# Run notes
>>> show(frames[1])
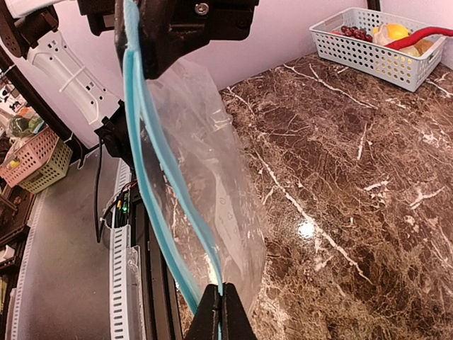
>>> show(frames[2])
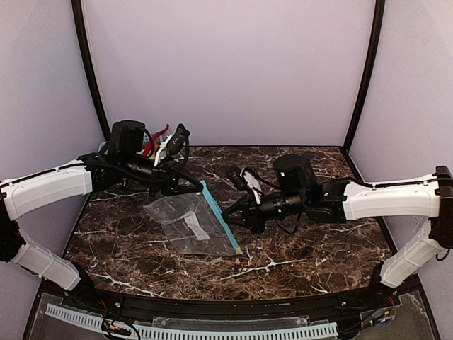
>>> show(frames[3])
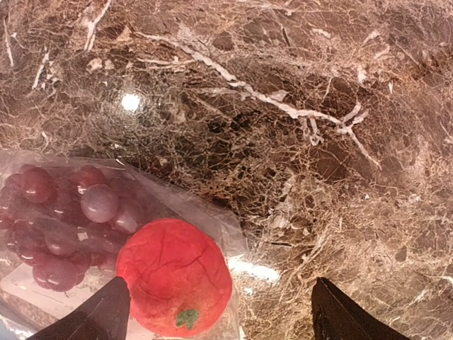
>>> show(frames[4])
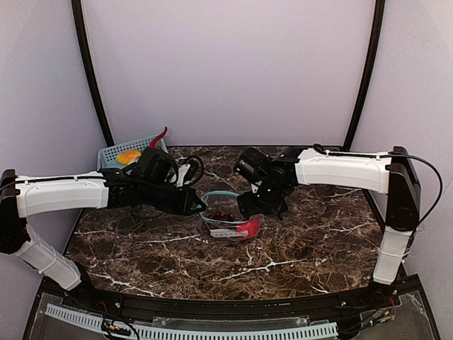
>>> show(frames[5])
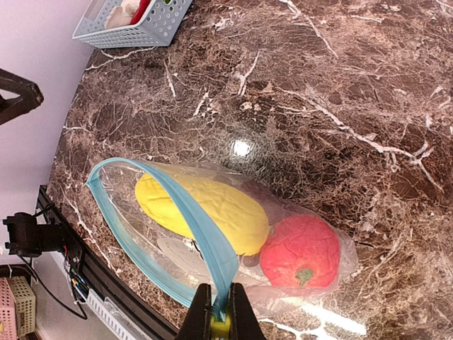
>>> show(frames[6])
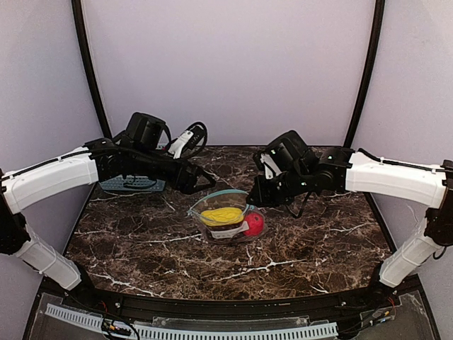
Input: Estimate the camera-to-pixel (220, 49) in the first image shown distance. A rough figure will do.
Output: 58 centimeters.
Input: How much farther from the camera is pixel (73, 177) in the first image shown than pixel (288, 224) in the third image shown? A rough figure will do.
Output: 45 centimeters.
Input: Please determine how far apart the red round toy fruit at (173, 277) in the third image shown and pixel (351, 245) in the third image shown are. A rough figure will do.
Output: 15 centimeters.
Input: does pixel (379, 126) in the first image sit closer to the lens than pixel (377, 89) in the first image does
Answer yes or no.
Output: Yes.
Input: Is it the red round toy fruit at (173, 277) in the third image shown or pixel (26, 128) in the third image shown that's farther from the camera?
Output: Pixel (26, 128) in the third image shown.
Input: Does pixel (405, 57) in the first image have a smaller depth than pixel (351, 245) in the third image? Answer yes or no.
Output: No.
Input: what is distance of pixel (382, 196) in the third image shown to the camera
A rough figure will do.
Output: 17 centimeters.
